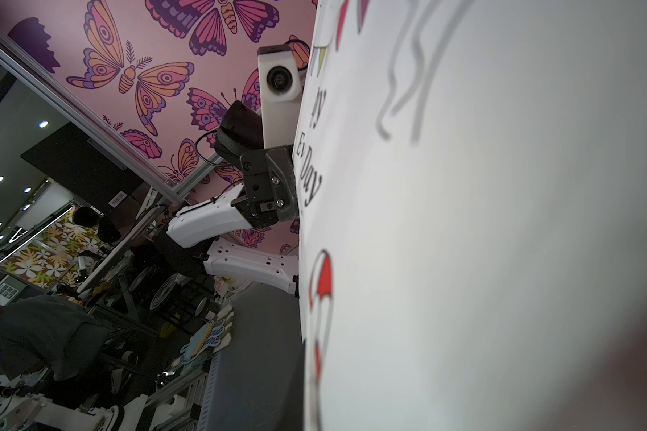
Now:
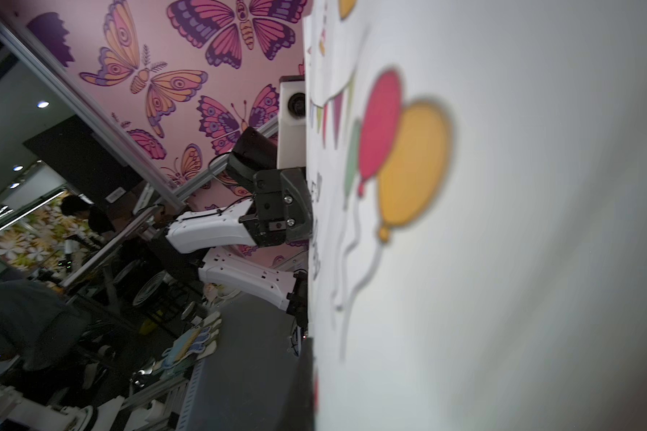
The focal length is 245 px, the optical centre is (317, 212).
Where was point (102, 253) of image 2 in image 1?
[110, 258]
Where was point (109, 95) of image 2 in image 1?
[98, 97]
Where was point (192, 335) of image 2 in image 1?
[207, 330]
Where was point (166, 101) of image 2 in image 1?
[156, 97]
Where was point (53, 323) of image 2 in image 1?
[76, 333]
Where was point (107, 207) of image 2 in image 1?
[111, 212]
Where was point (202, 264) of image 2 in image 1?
[206, 256]
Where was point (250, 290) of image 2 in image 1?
[256, 276]
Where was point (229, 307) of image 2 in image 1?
[240, 299]
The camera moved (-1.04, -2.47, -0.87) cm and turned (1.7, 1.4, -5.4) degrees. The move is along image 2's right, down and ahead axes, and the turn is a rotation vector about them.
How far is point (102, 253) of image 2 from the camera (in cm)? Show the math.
Match in image 1: (110, 258)
Lens distortion: small
With the camera's turn undone = (110, 258) rotated by (-1.7, -1.4, 5.4) degrees = (95, 246)
Shift in x = 95 - 102 = -7 px, too small to triangulate
Depth by eye ≈ 72.0 cm
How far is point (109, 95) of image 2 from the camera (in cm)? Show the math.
Match in image 1: (98, 97)
Lens distortion: small, but non-square pixels can throw off triangulation
Depth by eye ≈ 59.6 cm
